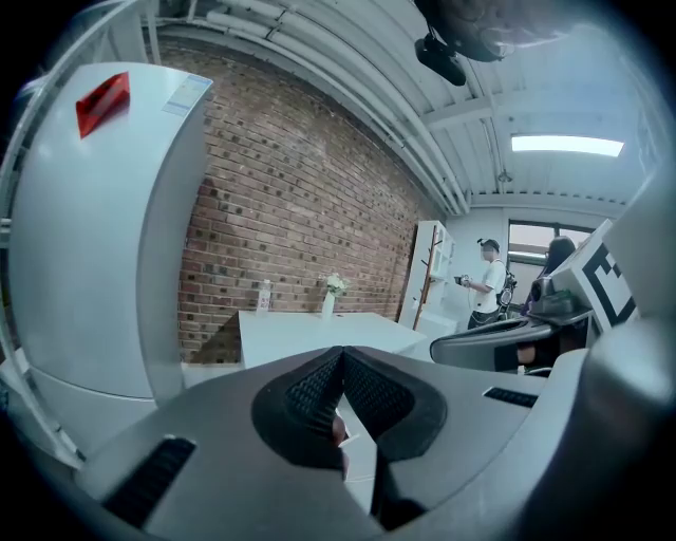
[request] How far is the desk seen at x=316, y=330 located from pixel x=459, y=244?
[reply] Straight line: 110.8 in.
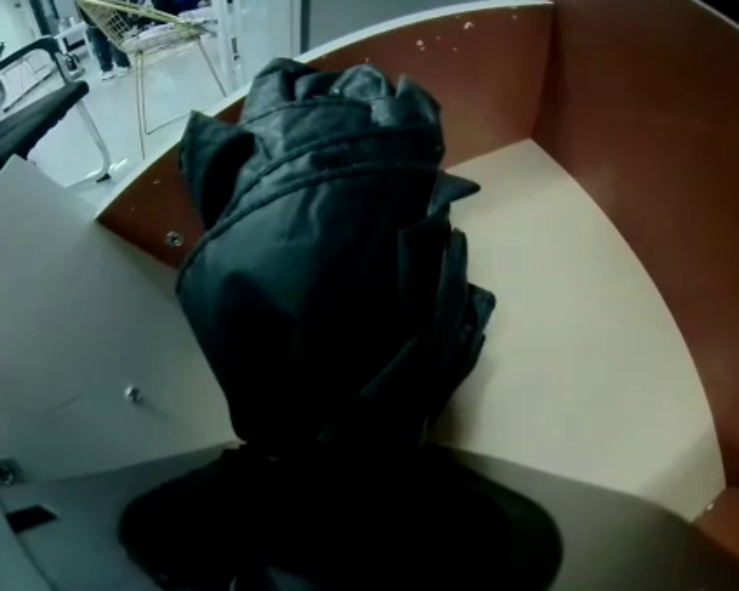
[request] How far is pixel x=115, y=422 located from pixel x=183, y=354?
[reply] Straight line: 2.3 in.
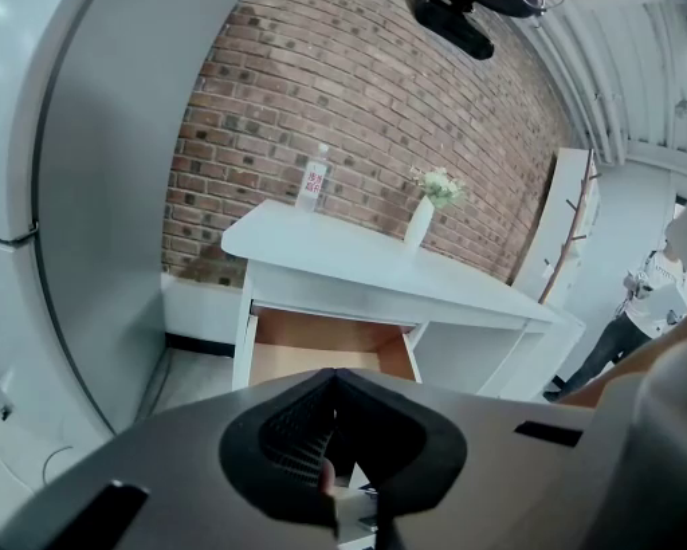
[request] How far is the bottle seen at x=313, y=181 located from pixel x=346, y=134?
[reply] Straight line: 10.1 in.
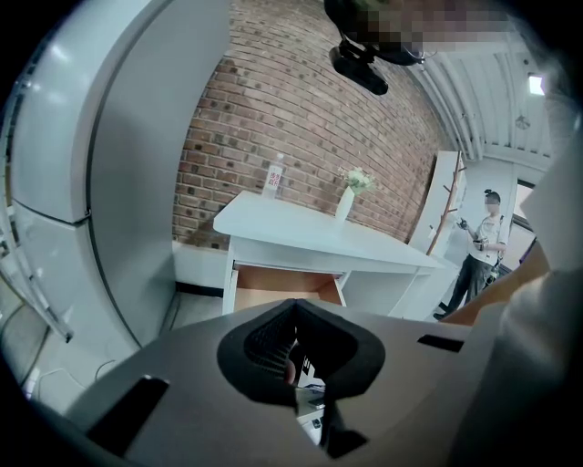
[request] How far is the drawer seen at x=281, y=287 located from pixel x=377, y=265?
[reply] Straight line: 12.0 in.
